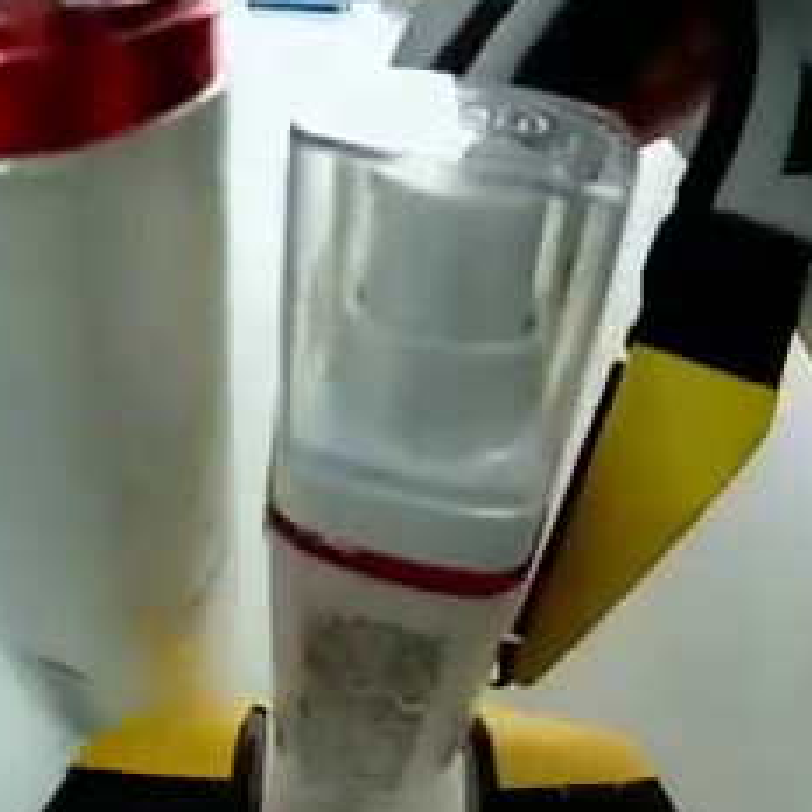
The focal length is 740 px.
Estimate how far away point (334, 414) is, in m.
0.061
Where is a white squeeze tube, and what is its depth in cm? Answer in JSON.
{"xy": [460, 222], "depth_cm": 5.1}
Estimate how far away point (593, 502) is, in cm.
8.9
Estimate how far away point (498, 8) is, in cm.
11.6
